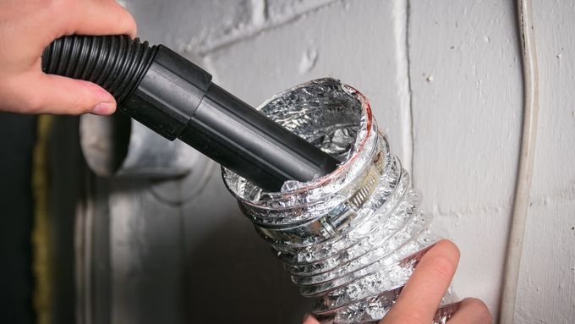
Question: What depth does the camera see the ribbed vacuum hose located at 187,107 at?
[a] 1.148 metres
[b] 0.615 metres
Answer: b

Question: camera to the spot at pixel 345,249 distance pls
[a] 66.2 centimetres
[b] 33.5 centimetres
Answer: a

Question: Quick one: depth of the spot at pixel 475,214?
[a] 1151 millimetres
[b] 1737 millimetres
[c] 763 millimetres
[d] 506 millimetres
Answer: c

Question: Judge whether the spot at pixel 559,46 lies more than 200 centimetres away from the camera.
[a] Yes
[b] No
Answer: b

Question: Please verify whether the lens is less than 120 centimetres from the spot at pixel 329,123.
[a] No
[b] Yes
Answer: b

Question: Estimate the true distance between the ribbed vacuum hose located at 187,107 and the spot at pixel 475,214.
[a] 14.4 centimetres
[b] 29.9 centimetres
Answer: b

